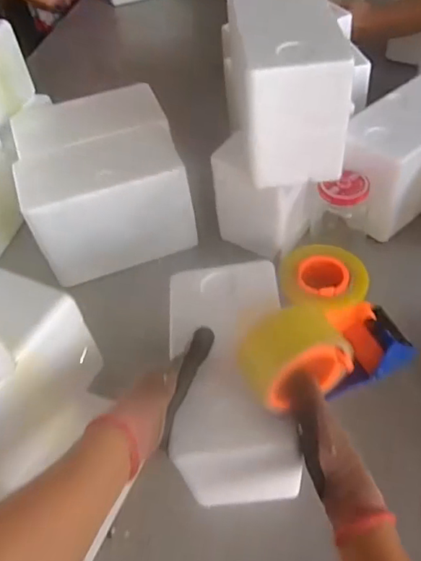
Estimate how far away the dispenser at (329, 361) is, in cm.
43.7
